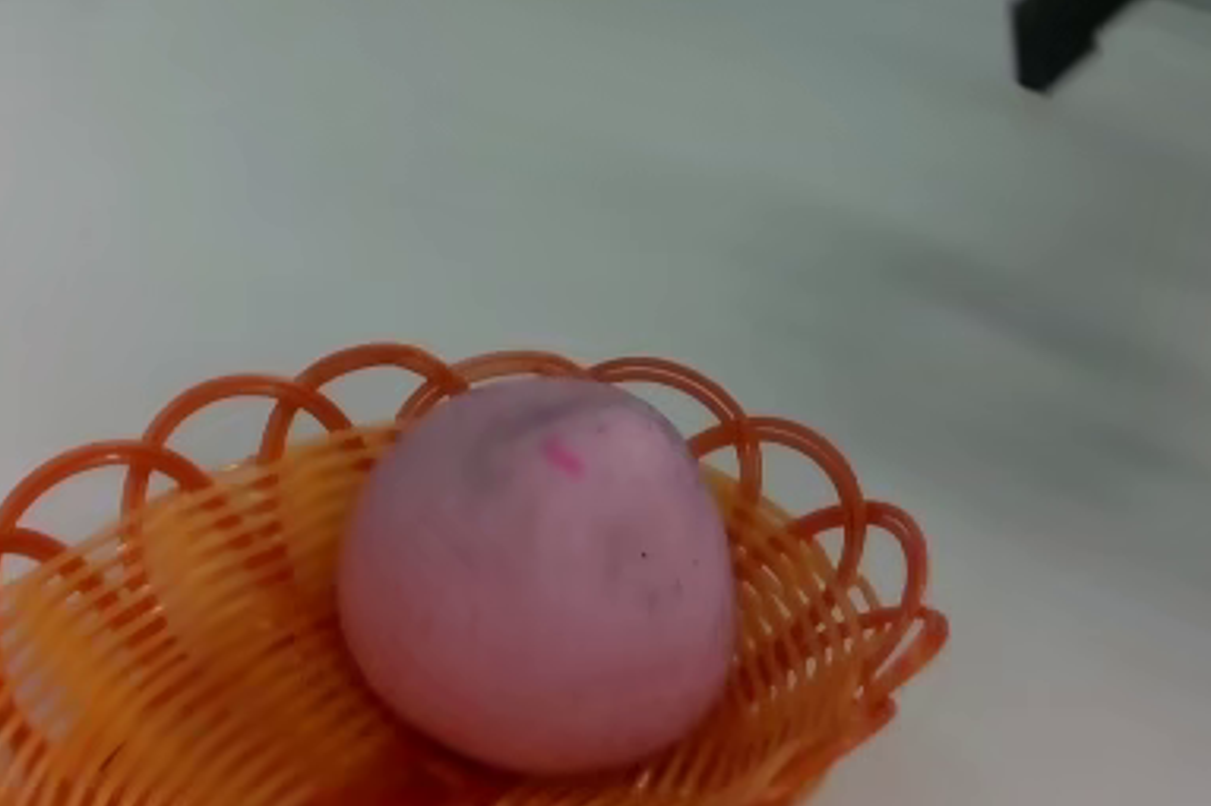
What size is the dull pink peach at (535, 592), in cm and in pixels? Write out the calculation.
Real size ≈ 6.2 cm
Opposite edges: (535, 377), (535, 772)
Apparent size = 772 - 377 = 395 px
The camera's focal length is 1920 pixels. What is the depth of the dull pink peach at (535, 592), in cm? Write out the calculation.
Distance = focal length * real size / apparent size = 1920 * 6.2 / 395 = 30.1 cm
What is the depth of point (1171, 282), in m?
0.532
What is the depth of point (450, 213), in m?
0.501
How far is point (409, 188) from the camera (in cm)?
51.2
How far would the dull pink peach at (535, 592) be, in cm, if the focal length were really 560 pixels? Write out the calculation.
Distance = focal length * real size / apparent size = 560 * 6.2 / 395 = 8.8 cm
